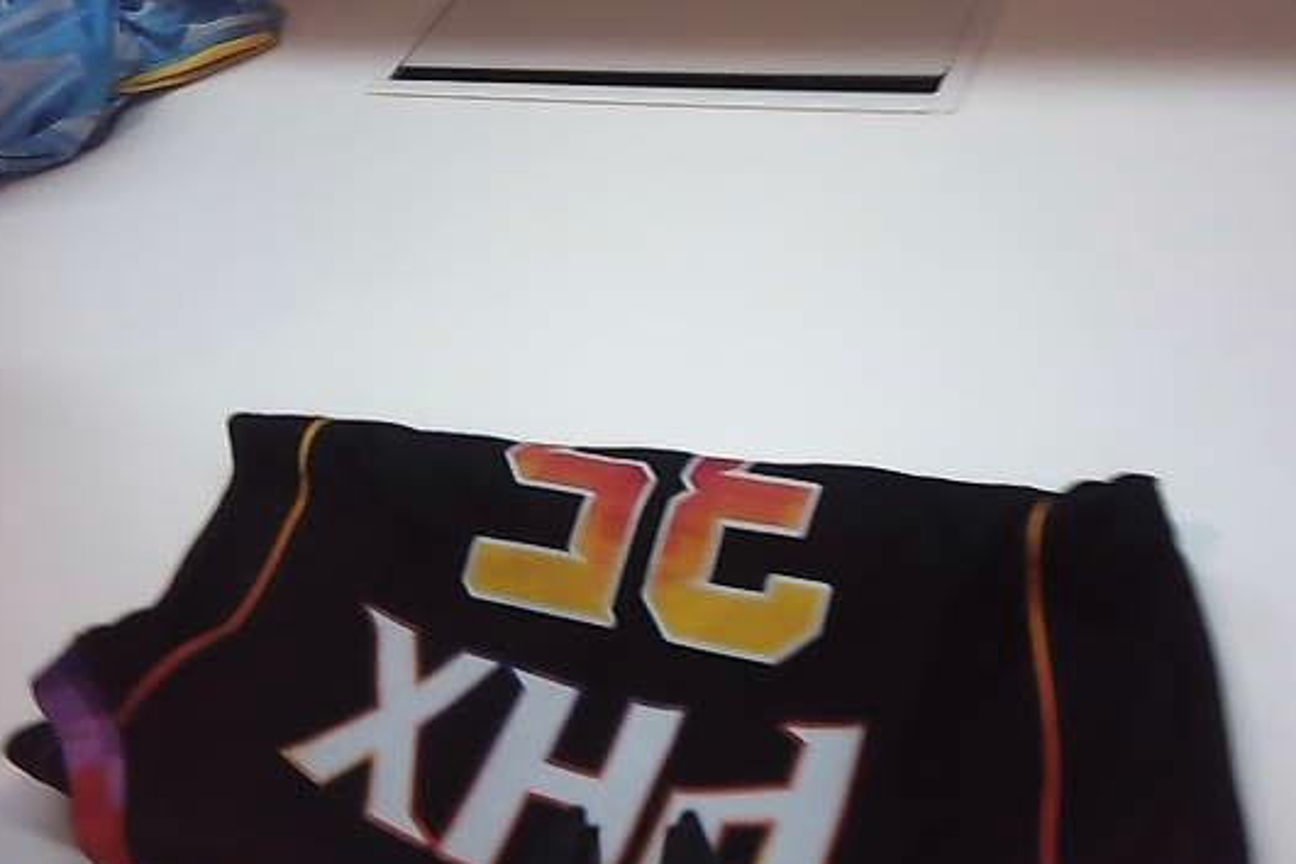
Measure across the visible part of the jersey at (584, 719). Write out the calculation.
True size ≈ 42.7 cm
Edge pixels: (38, 681), (1228, 765)
Size in pixels = √((1228 − 38)² + (765 − 681)²) = 1193 px
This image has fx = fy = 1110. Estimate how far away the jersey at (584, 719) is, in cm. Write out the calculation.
Distance from the camera = focal length × true size / size in pixels = 1110 × 42.7 / 1193 = 39.7 cm
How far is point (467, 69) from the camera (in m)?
0.709
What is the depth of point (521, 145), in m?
0.644
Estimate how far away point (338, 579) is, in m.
0.468
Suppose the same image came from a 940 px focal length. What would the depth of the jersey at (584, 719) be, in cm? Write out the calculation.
Distance from the camera = focal length × true size / size in pixels = 940 × 42.7 / 1193 = 33.6 cm
